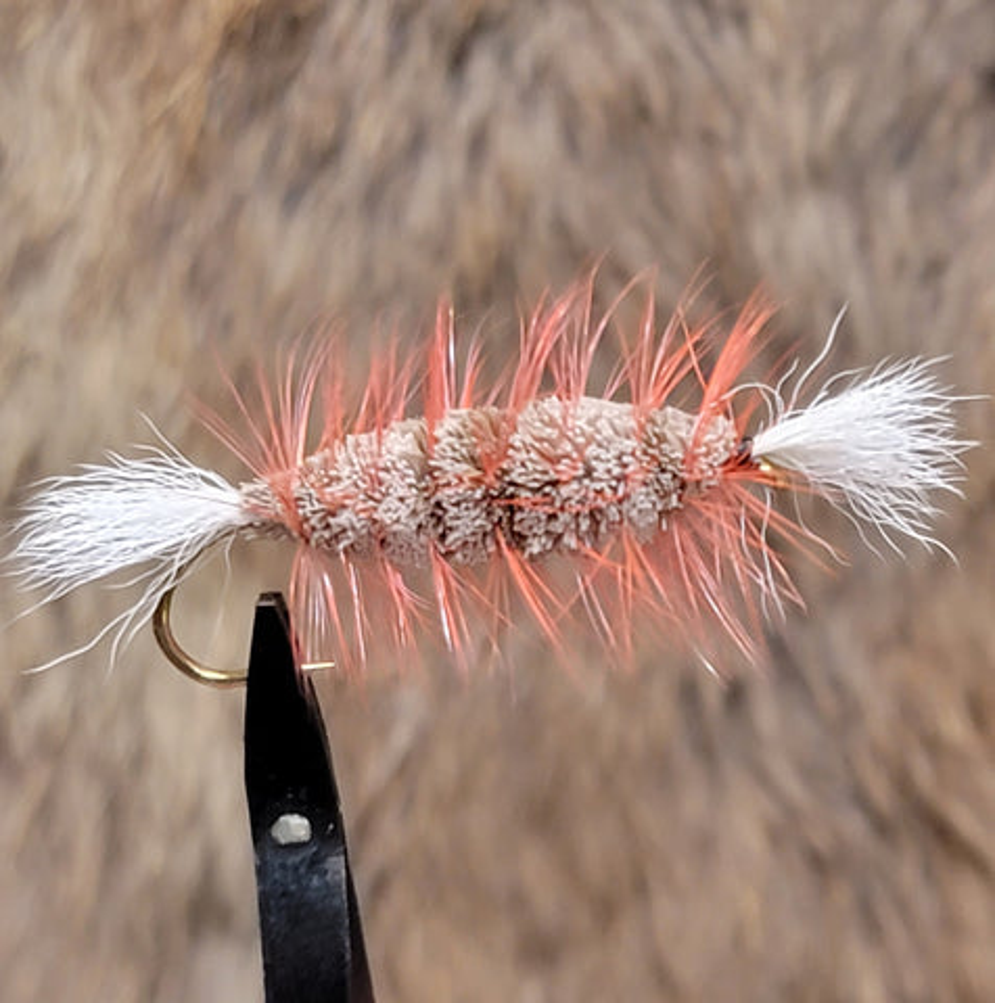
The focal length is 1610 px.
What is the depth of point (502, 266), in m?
0.100
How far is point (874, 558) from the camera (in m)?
0.098
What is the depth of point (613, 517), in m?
0.089
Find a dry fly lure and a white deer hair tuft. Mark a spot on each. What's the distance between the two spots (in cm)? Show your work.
Dry fly lure: at (517, 492), depth ≈ 8.8 cm
White deer hair tuft: at (124, 531), depth ≈ 9.2 cm
Difference in the image plane ≈ 2.3 cm
Depth difference = 9.2 − 8.8 = 0.4 cm
Distance = √(difference in the image plane² + depth difference²) = √(2.3² + 0.4²) = 2.3 cm
